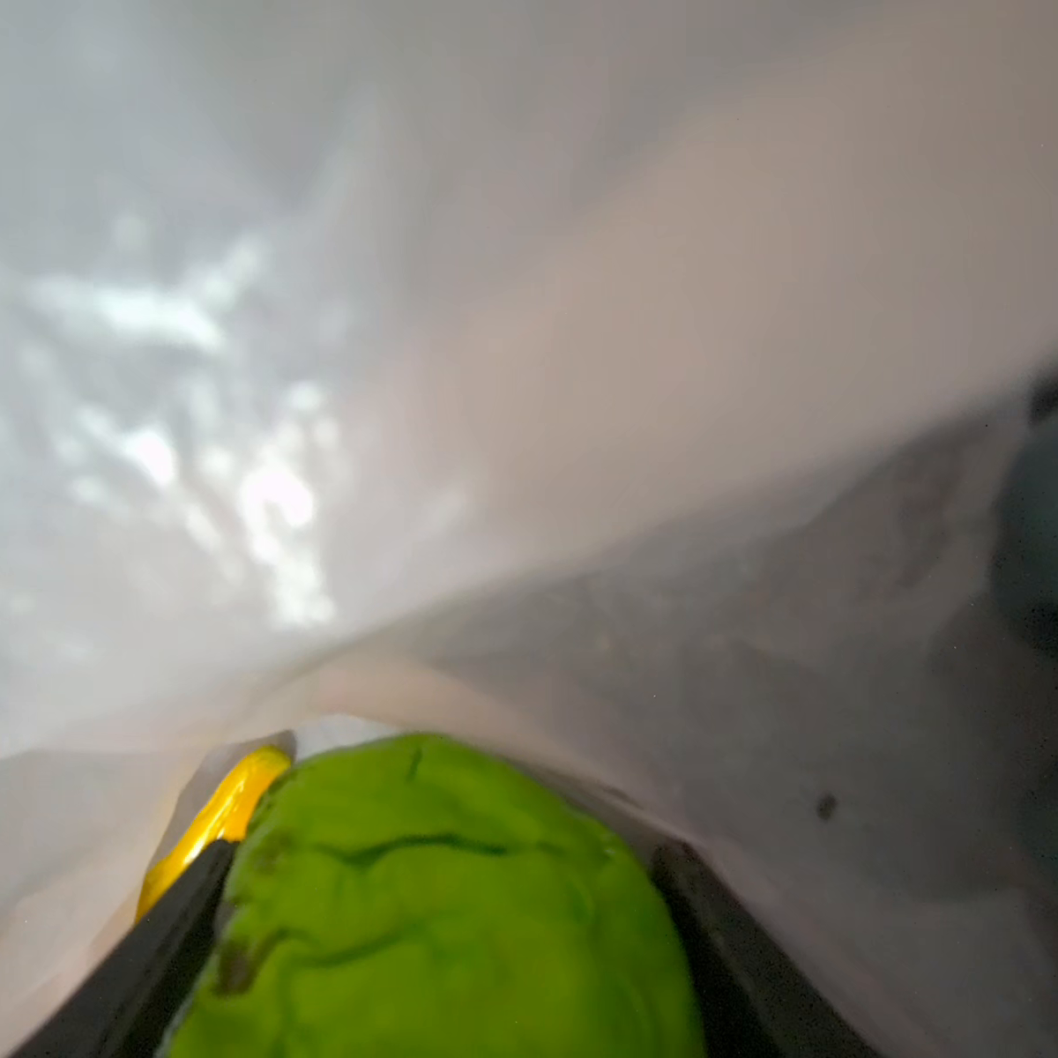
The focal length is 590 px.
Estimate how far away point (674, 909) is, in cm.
8.3
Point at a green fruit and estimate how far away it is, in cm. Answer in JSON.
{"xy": [446, 926], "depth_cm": 6.7}
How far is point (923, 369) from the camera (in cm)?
8.8
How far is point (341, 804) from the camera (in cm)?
7.8
